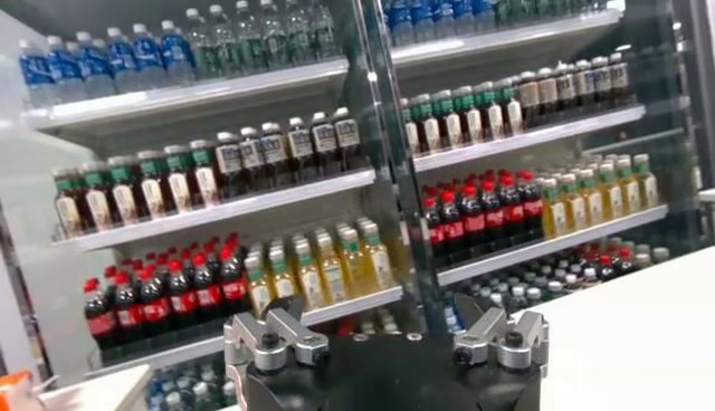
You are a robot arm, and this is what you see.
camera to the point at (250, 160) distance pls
About 104.4 cm

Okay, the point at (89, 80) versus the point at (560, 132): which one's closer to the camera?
The point at (89, 80)

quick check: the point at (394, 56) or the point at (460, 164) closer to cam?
The point at (394, 56)

